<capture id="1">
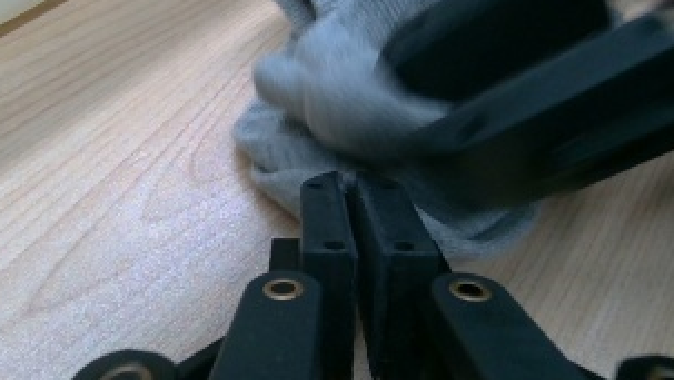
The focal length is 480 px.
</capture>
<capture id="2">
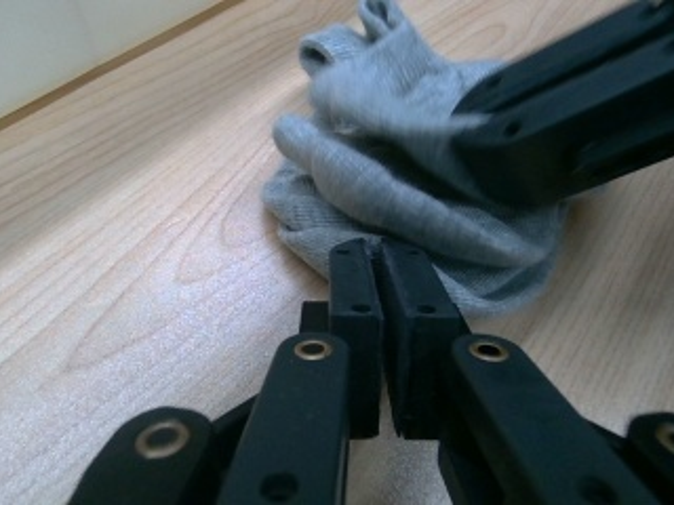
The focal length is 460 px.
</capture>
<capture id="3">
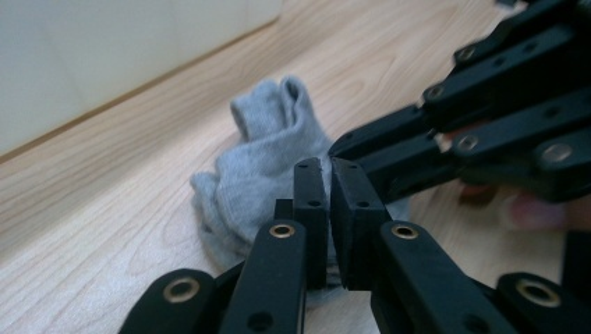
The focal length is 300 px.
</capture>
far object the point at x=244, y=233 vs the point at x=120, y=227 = point at x=120, y=227
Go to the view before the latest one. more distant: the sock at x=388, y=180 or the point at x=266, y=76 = point at x=266, y=76
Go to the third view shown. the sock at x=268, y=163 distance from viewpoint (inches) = 4
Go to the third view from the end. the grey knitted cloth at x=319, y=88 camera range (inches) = 4
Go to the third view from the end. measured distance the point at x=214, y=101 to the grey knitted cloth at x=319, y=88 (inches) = 2
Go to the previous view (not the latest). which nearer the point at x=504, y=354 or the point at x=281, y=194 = point at x=504, y=354
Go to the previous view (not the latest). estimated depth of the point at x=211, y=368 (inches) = 4
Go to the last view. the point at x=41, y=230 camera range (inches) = 5
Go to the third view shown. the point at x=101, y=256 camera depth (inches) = 4
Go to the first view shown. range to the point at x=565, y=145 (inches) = 3
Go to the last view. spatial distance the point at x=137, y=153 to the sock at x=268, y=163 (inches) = 3
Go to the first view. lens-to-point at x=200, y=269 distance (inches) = 4
